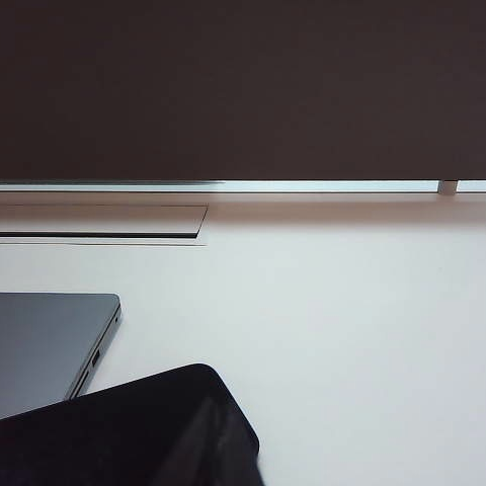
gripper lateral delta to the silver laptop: 16.7 cm to the left
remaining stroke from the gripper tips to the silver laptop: 16.8 cm
